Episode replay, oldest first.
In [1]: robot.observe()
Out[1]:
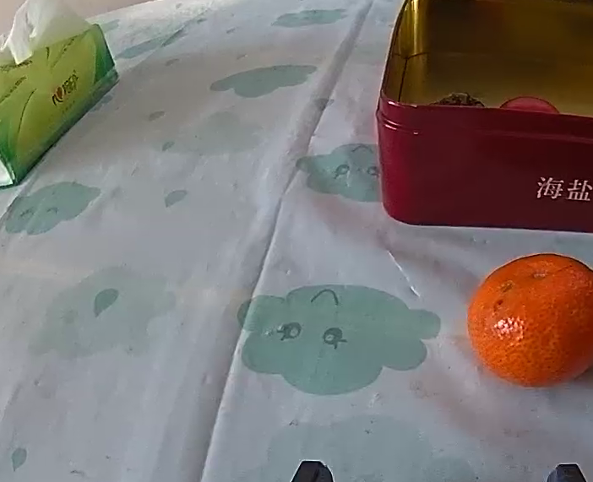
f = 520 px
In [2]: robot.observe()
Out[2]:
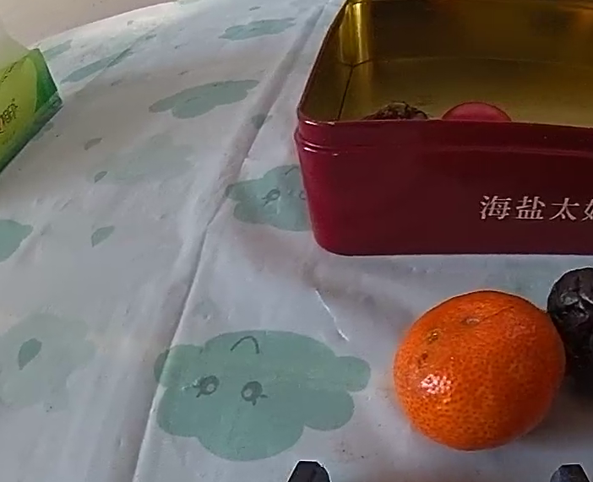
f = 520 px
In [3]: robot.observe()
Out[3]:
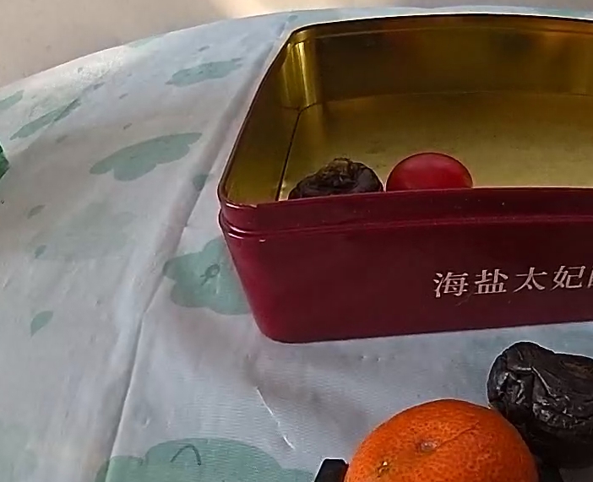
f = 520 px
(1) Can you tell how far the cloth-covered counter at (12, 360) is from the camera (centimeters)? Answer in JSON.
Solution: {"result_cm": 18.8}
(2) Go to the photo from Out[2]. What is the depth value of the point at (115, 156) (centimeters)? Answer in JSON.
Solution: {"result_cm": 28.0}
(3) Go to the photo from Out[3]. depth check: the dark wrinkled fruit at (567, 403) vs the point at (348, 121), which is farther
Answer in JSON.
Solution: {"result": "point at (348, 121)"}
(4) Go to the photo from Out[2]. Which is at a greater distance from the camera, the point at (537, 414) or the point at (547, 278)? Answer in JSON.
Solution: {"result": "point at (547, 278)"}
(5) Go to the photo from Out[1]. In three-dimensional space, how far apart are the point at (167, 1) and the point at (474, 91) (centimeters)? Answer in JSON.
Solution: {"result_cm": 43.1}
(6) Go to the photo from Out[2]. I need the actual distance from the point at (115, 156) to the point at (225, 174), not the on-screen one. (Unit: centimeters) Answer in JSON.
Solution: {"result_cm": 8.4}
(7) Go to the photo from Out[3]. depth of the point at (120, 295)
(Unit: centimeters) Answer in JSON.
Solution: {"result_cm": 20.1}
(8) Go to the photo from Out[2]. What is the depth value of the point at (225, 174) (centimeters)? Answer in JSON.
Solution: {"result_cm": 23.8}
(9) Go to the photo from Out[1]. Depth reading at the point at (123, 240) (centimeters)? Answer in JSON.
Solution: {"result_cm": 23.1}
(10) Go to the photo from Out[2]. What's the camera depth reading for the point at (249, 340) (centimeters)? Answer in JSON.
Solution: {"result_cm": 16.2}
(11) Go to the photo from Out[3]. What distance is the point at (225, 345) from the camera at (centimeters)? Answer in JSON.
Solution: {"result_cm": 16.8}
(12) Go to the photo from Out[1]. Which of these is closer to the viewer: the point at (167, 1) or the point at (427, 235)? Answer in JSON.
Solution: {"result": "point at (427, 235)"}
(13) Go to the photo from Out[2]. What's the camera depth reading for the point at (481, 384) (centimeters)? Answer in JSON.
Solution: {"result_cm": 10.3}
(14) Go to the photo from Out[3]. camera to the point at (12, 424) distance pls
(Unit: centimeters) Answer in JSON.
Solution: {"result_cm": 16.2}
